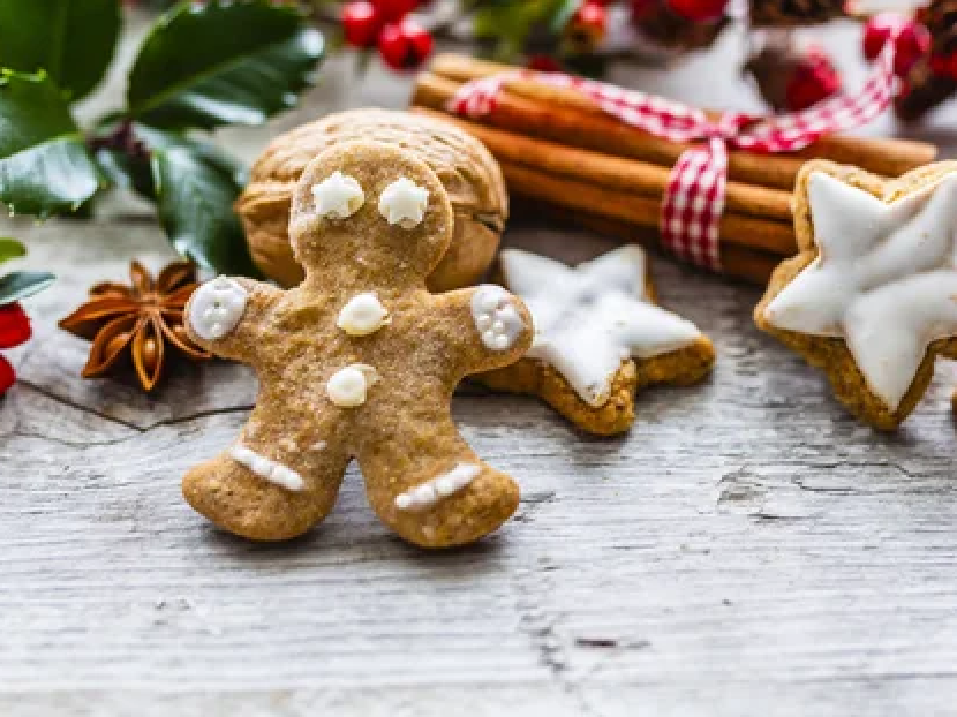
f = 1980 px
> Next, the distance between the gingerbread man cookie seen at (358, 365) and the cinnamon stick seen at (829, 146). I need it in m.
Approximately 0.080 m.
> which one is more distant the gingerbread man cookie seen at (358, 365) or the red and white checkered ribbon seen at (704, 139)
The red and white checkered ribbon is the more distant one.
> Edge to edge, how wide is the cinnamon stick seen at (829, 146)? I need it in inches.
It measures about 0.3 in.
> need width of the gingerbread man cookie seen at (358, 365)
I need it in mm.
My estimate is 48 mm.
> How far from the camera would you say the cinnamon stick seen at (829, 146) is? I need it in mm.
About 284 mm from the camera.
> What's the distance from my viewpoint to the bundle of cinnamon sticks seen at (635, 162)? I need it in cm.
Maybe 28.9 cm.
